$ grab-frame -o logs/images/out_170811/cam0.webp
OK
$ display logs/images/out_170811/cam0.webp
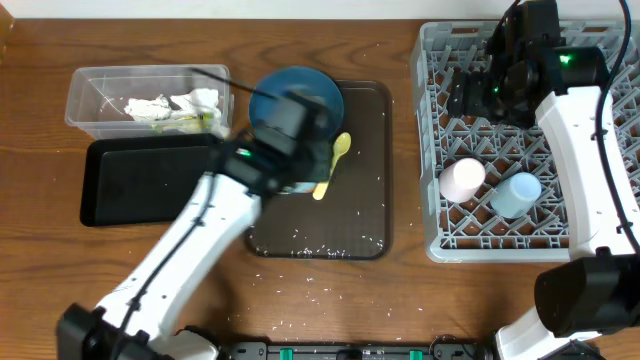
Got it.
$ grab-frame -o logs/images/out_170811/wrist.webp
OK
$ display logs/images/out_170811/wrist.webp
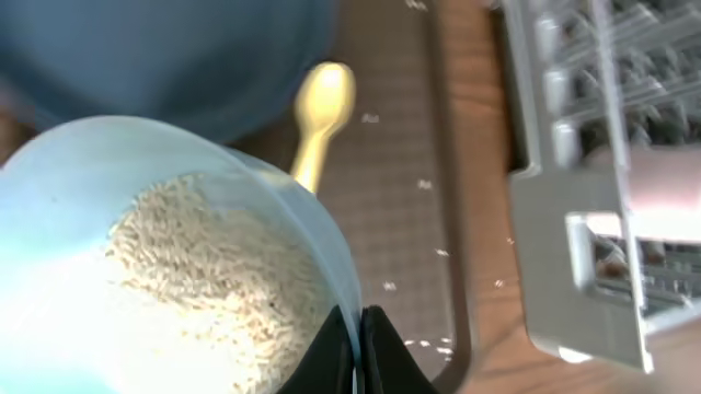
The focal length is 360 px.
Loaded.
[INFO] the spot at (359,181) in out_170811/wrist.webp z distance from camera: 0.281 metres
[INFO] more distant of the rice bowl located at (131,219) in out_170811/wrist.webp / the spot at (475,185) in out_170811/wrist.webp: the spot at (475,185) in out_170811/wrist.webp
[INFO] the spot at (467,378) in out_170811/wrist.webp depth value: 0.292 metres
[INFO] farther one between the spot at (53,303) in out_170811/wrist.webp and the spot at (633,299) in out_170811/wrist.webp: the spot at (633,299) in out_170811/wrist.webp
